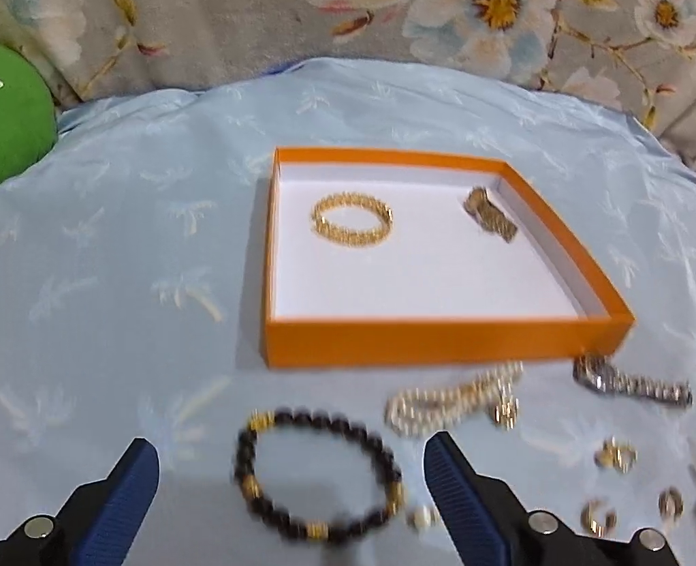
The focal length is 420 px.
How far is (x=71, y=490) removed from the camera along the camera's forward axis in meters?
0.129

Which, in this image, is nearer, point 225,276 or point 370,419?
point 370,419

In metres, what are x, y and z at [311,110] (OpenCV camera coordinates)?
(-0.036, -0.197, 0.449)

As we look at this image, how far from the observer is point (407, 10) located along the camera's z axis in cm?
46.1

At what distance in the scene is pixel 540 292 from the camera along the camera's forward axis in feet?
0.859

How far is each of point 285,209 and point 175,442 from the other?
0.648ft

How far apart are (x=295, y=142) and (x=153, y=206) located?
0.160 metres

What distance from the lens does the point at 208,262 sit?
256mm

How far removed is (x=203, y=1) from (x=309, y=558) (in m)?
0.555

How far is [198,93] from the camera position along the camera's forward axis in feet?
1.577

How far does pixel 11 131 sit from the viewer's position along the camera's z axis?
0.354 metres

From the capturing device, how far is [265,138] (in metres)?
0.400

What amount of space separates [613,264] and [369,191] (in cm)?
21.8

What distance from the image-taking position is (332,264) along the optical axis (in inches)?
10.29

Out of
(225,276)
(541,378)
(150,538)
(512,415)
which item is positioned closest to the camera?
(150,538)

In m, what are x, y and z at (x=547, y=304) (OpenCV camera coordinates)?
(0.131, 0.011, 0.252)

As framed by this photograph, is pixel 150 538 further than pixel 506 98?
No

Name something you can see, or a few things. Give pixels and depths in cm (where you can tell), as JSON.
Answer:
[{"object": "black bead bracelet", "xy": [318, 475]}, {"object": "orange tray", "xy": [444, 342], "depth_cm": 19.3}]
